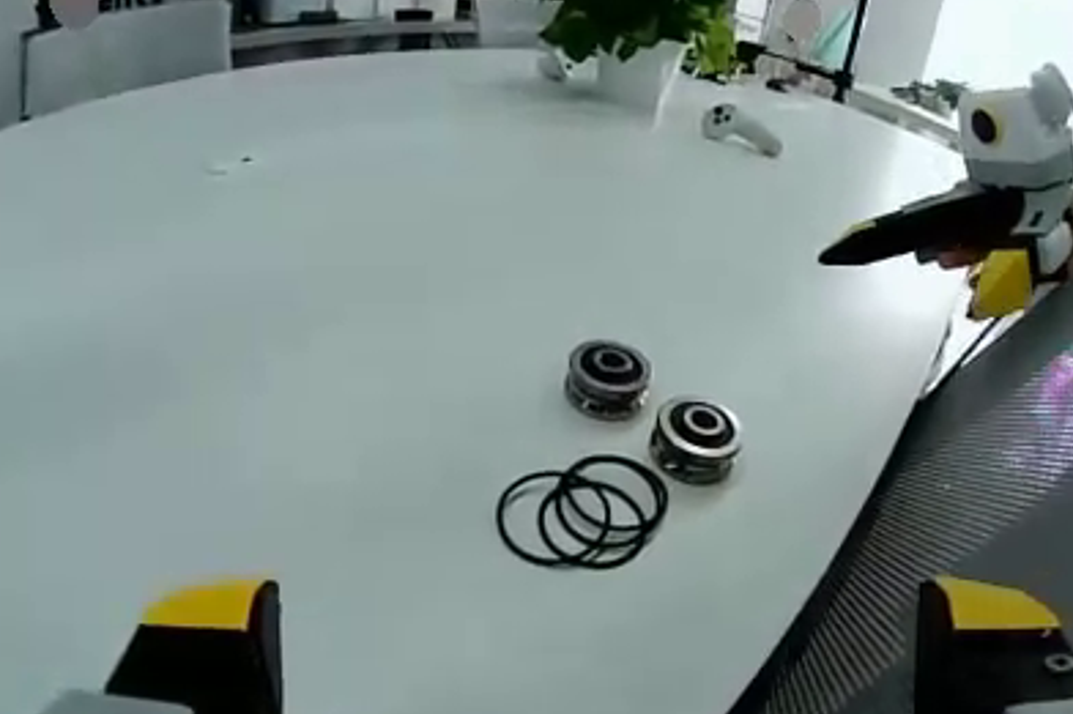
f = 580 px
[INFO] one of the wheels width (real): 40 millimeters
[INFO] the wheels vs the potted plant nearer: The wheels
